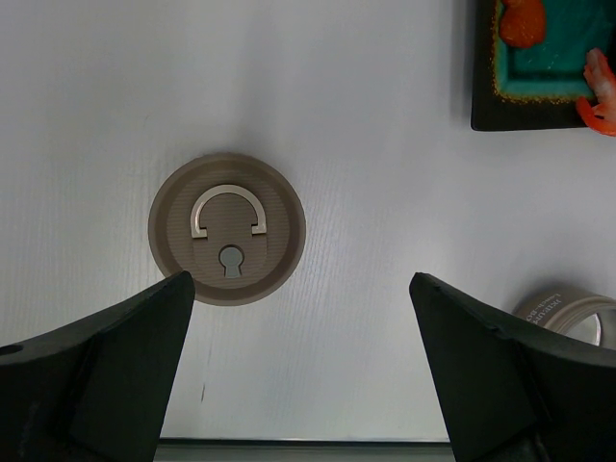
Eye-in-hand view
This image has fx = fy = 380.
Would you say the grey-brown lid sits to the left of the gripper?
Yes
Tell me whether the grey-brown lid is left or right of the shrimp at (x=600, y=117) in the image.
left
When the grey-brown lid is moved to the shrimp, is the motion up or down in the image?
up
